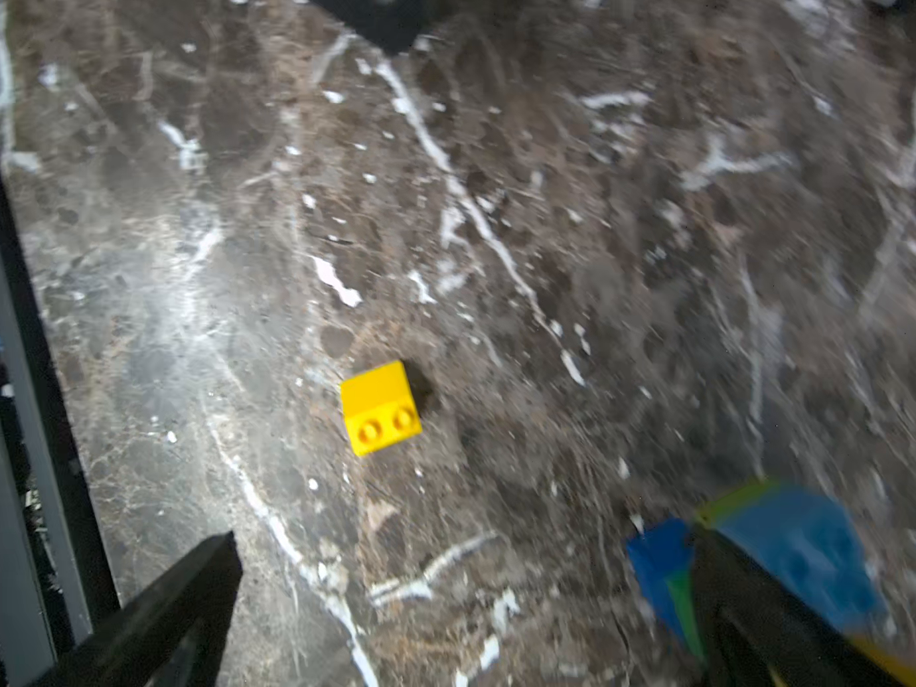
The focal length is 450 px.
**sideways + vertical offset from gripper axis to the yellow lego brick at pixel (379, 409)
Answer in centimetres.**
It's 3.6 centimetres left and 4.5 centimetres down in the gripper's frame.

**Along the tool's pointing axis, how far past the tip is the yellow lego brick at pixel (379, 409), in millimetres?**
About 99 millimetres along the axis.

